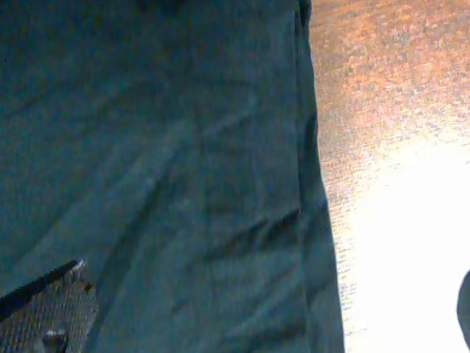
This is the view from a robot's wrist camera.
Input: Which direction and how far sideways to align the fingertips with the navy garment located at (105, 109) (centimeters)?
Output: Left: 8.3 centimetres.
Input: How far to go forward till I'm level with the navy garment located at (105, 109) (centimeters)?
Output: 10.5 centimetres.
